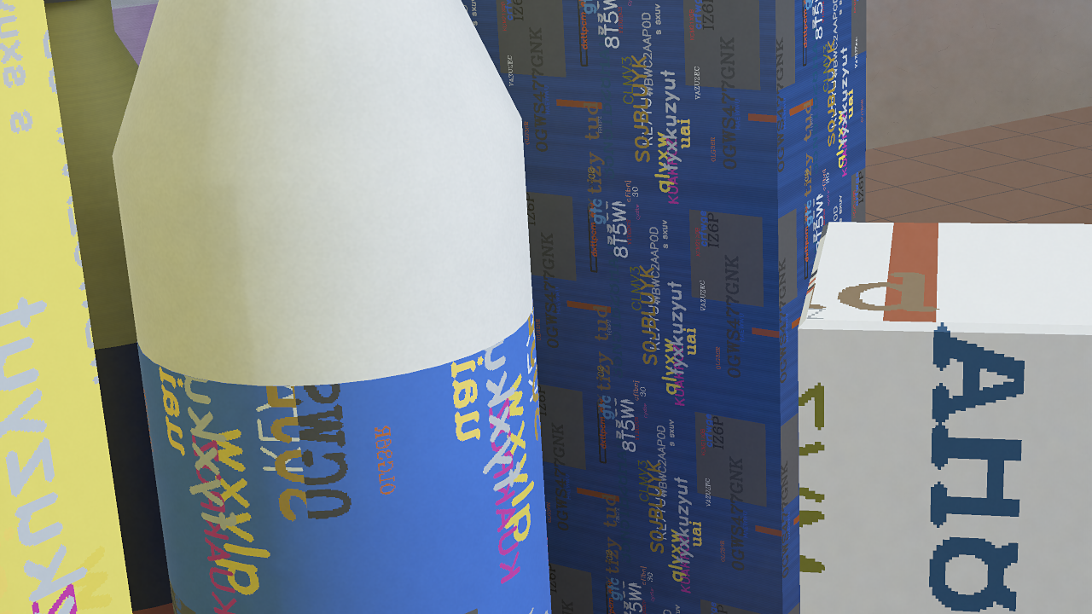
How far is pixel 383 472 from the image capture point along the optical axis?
0.31m

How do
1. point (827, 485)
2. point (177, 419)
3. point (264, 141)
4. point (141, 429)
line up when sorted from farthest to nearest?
1. point (141, 429)
2. point (177, 419)
3. point (264, 141)
4. point (827, 485)

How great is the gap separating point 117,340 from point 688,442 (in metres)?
0.14

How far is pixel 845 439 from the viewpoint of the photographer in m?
0.19

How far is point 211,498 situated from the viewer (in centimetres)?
31.3

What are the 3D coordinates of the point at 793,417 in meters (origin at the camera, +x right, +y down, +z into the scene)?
(0.059, 0.026, 0.409)

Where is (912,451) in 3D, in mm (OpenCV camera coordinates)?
(40, 16, 189)

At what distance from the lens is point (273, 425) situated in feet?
0.99

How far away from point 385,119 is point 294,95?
1.6cm

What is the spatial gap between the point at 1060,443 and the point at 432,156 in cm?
13.9

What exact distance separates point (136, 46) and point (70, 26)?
2887mm

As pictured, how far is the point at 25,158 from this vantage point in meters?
0.19

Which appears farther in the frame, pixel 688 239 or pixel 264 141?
pixel 688 239

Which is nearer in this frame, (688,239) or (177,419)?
(177,419)

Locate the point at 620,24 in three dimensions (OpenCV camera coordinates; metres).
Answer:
(0.017, -0.064, 0.394)

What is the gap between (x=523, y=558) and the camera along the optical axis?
1.091ft

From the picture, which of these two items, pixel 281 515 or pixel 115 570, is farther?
pixel 281 515

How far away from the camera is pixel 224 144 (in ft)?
0.95

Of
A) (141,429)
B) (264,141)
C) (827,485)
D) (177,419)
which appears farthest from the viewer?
(141,429)

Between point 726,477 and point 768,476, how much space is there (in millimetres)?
11

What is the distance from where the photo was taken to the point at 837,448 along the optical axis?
0.624ft

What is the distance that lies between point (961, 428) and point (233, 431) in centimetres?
15.6

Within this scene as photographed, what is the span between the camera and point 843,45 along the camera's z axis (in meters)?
0.41
